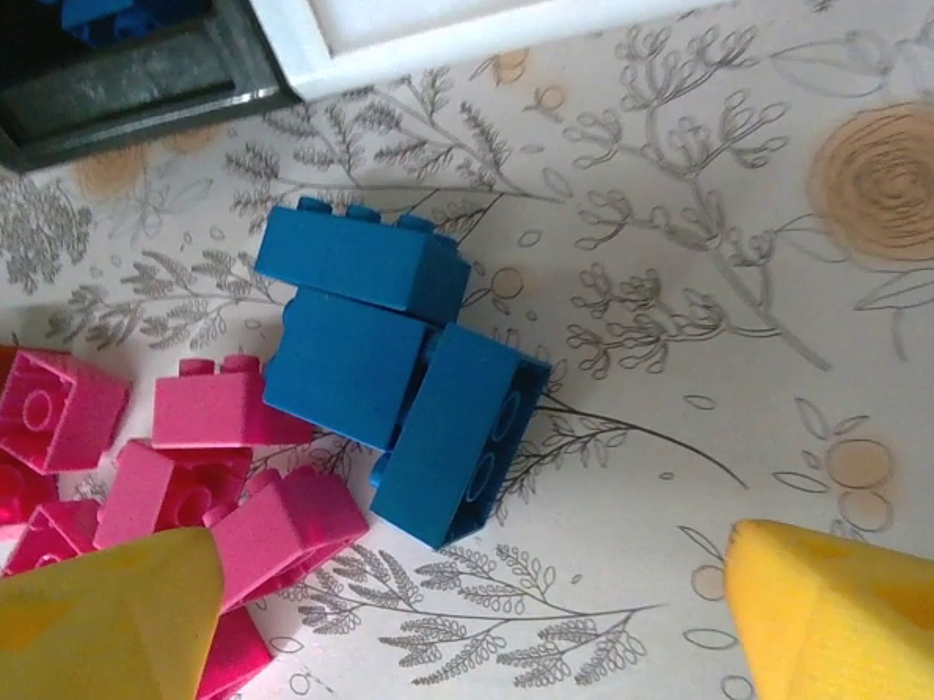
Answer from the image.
For the fingertips, which is closer: the magenta pink brick at (204, 408) or the blue brick at (407, 269)? Answer: blue brick
